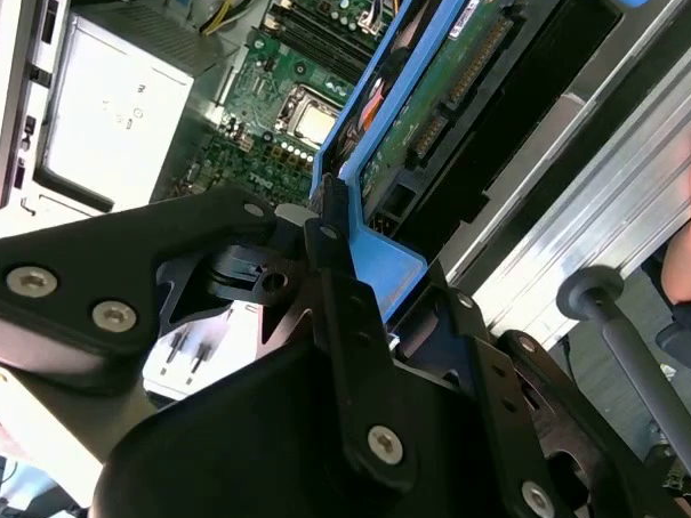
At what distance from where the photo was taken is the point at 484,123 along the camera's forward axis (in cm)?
13.1

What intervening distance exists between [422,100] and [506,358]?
0.081 metres

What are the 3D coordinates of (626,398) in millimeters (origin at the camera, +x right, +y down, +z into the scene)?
(1180, 588, 1902)

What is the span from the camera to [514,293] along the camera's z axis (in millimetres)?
580

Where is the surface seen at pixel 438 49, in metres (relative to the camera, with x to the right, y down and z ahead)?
(0.028, -0.064, 0.136)

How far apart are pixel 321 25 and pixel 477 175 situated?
32.2 cm

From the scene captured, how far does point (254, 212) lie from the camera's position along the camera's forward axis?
0.359ft

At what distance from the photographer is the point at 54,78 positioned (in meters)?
0.286

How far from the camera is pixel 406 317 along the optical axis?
5.44 inches

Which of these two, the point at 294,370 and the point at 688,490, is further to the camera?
the point at 688,490

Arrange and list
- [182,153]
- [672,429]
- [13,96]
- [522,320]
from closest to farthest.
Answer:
[13,96] < [182,153] < [672,429] < [522,320]

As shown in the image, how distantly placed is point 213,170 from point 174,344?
267mm

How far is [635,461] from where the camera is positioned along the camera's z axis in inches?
3.80

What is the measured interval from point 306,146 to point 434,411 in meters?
0.406

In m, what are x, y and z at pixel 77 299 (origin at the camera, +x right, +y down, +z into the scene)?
(-0.041, 0.006, 0.068)

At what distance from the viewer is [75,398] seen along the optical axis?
0.066 m

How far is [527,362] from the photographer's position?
11.6 centimetres

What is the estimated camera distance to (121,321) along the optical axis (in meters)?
0.069

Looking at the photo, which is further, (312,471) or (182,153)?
(182,153)

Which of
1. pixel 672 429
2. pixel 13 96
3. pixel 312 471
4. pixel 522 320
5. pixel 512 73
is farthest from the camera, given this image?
pixel 522 320

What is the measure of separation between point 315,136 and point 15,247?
0.402 meters

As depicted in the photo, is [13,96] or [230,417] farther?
[13,96]

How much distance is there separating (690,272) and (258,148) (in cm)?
56.8
